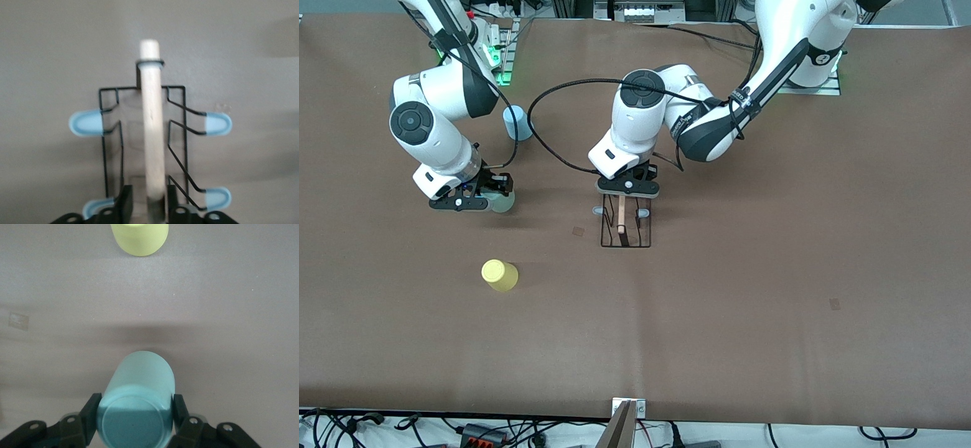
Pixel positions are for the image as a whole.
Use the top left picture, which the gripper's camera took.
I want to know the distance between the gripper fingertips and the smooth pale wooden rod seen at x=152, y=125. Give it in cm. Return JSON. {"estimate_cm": 6.3}
